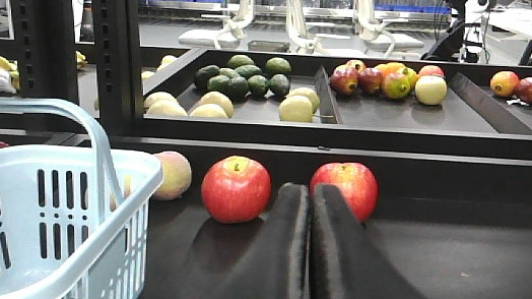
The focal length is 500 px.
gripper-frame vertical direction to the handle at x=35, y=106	down
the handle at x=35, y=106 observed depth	40 cm
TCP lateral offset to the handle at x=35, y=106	left 21 cm
